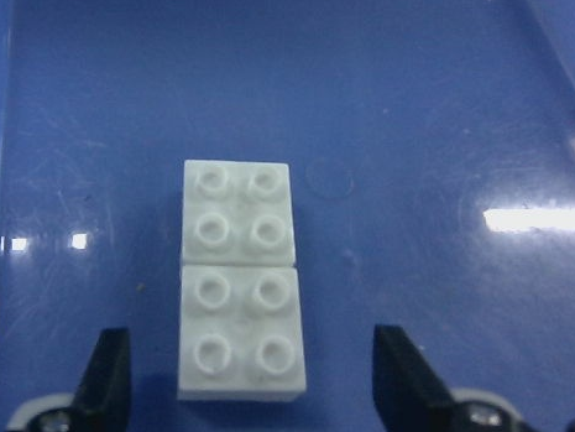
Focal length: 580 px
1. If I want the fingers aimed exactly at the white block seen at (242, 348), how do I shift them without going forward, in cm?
0.3 to the left, 0.7 up
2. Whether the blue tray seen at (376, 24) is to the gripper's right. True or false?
true
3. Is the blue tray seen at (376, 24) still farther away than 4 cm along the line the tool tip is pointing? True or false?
true
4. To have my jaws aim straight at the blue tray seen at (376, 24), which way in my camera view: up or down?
up
